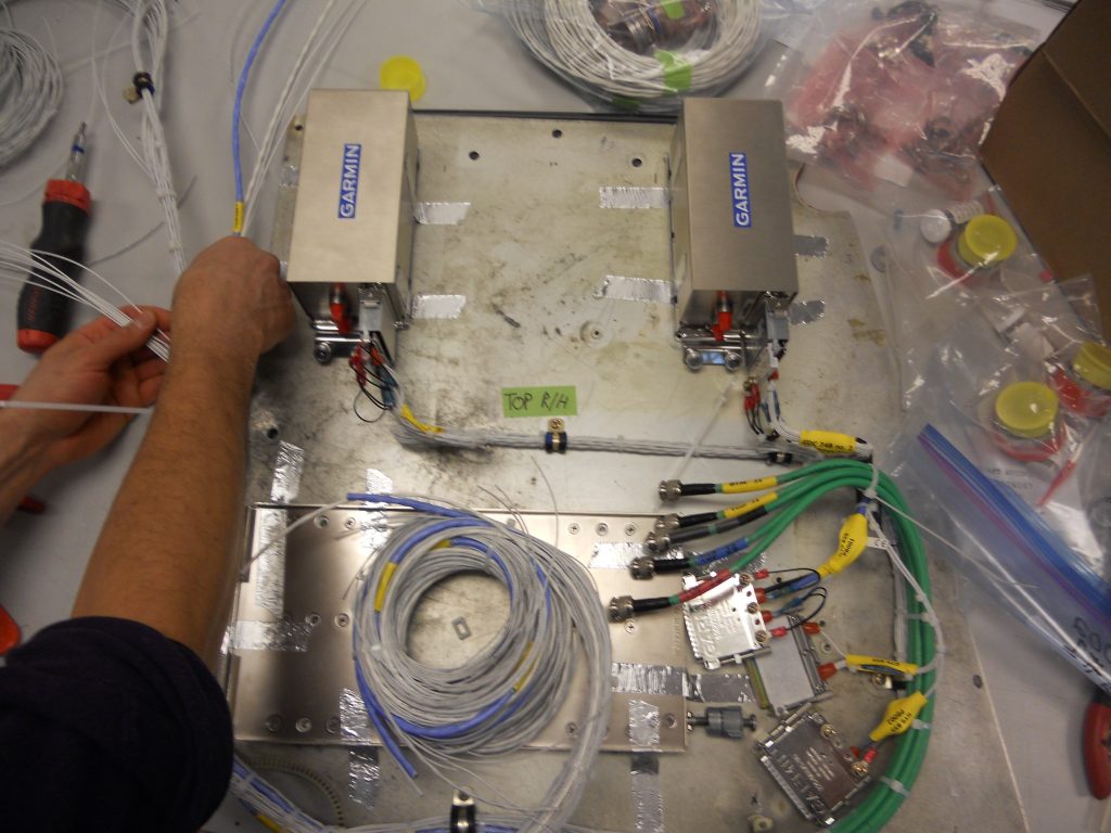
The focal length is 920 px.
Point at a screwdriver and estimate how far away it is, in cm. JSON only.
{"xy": [56, 253], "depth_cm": 78.4}
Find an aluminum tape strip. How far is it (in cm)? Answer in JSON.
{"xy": [277, 529], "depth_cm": 71.0}
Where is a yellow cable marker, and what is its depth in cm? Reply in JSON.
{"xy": [880, 665], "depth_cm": 67.6}
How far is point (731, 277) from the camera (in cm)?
71.0
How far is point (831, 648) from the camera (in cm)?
70.2
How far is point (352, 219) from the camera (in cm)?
70.7
